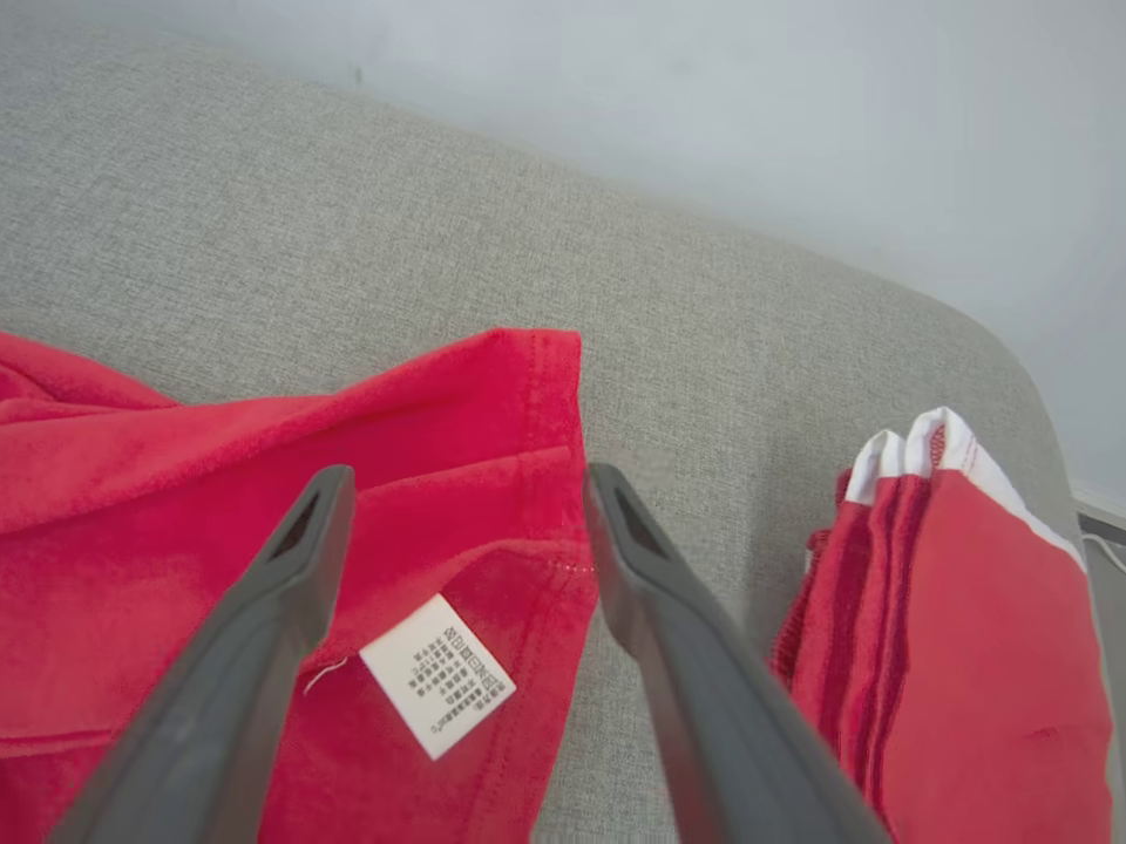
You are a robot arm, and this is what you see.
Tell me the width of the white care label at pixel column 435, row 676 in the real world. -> ~24 millimeters
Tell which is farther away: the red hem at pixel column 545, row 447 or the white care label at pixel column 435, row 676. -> the red hem
